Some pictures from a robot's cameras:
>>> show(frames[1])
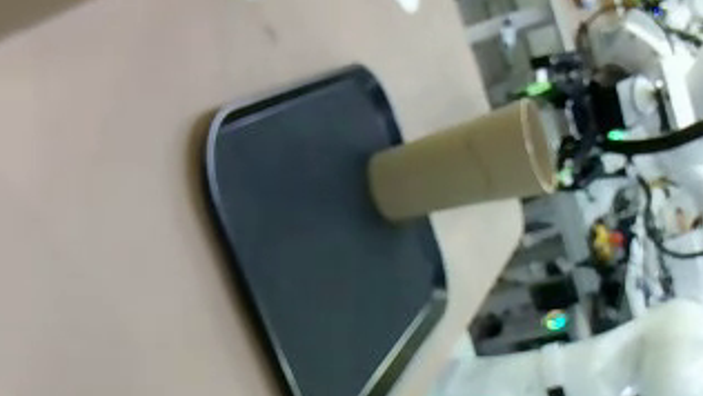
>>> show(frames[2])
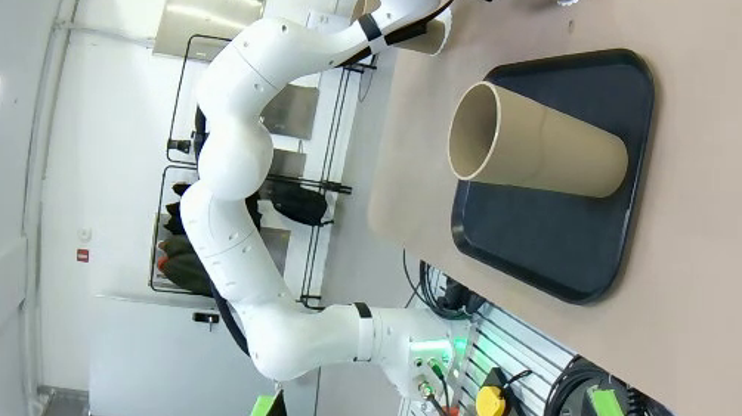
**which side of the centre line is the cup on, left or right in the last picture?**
right

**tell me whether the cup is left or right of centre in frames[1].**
right

